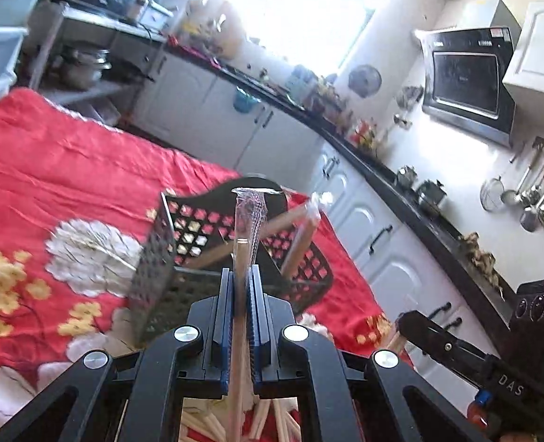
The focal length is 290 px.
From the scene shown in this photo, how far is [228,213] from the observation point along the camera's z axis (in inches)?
10.48

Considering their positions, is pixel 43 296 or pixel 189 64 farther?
pixel 189 64

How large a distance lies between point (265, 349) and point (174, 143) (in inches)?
80.03

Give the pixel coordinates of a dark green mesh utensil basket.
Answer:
(184,273)

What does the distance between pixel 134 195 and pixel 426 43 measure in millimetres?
2037

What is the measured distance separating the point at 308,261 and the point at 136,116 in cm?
190.5

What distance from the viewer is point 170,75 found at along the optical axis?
1.65 metres

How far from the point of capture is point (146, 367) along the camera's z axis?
0.200 feet

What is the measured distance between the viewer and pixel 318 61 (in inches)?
87.84

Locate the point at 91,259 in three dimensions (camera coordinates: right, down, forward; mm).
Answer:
(-182, 41, 253)

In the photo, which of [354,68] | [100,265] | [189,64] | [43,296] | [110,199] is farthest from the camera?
[354,68]

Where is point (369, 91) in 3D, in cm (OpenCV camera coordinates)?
(87.9, -111.3, 226.5)

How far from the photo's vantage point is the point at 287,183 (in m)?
2.09

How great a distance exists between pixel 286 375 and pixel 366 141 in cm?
227.6

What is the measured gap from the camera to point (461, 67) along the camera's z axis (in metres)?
1.23

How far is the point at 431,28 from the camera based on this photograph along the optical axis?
202.0cm

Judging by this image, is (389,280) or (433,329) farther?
(389,280)

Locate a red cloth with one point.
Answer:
[15,202]

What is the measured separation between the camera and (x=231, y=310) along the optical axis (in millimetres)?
92
